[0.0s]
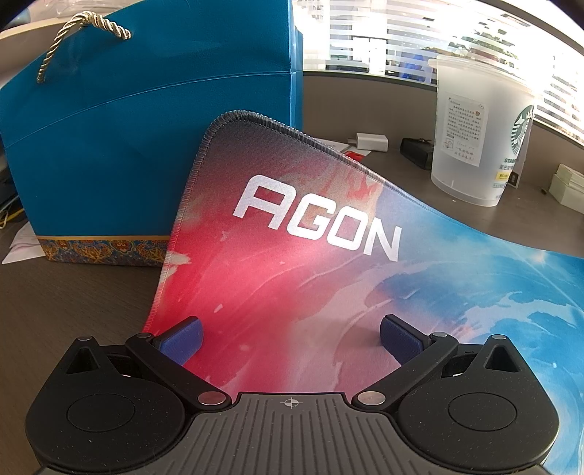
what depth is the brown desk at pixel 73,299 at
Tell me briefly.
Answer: Its depth is about 0.164 m.
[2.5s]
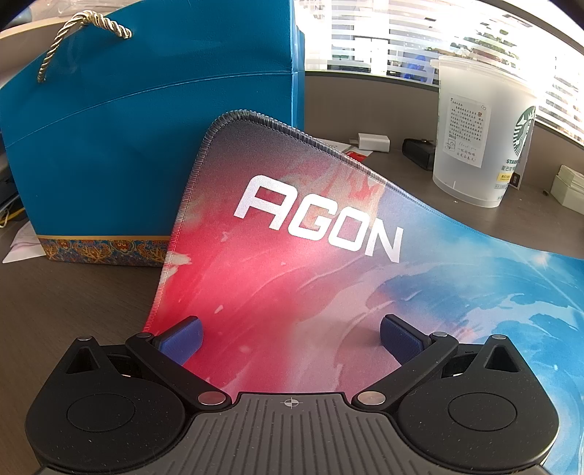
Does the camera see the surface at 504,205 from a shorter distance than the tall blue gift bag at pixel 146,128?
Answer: no
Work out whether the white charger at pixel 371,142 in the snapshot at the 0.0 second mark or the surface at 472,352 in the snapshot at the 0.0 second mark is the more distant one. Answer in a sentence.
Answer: The white charger at pixel 371,142 in the snapshot at the 0.0 second mark is more distant.
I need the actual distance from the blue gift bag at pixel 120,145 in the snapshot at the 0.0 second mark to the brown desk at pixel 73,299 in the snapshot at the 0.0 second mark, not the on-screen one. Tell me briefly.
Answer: Close to 0.129 m.
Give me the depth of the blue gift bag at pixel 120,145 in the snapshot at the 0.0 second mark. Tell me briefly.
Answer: Somewhere near 0.132 m.
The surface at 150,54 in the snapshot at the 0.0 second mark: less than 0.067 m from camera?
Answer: no
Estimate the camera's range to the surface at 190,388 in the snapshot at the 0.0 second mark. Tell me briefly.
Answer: Approximately 0.065 m.
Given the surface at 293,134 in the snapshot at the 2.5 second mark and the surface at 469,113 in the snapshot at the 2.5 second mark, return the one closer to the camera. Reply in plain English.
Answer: the surface at 293,134 in the snapshot at the 2.5 second mark
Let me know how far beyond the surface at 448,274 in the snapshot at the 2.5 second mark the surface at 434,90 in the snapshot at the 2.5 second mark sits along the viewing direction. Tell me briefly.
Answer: Something like 0.170 m.
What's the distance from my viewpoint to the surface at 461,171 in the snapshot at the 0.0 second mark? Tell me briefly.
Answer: Depth: 0.278 m.
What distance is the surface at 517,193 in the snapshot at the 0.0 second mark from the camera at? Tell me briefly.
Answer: Roughly 0.332 m from the viewpoint.
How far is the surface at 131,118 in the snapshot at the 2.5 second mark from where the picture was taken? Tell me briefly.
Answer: Around 0.122 m.
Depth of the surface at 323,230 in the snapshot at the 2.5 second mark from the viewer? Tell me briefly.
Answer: Looks like 0.174 m.
